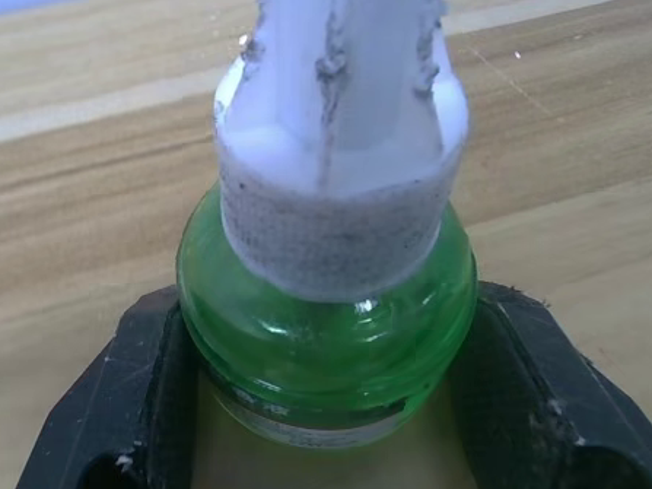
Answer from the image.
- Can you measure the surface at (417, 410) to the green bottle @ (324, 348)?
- approx 2.7 centimeters
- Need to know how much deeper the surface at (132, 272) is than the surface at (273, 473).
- 2.3 centimeters farther.
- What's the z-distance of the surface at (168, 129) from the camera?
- Approximately 13.6 centimeters.
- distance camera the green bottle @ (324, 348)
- It's 6.6 centimeters away.
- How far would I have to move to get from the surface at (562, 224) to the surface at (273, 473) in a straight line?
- Just about 7.8 centimeters.
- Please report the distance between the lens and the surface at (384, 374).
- It's about 6.9 centimeters away.
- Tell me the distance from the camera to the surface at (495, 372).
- The depth is 7.4 centimeters.
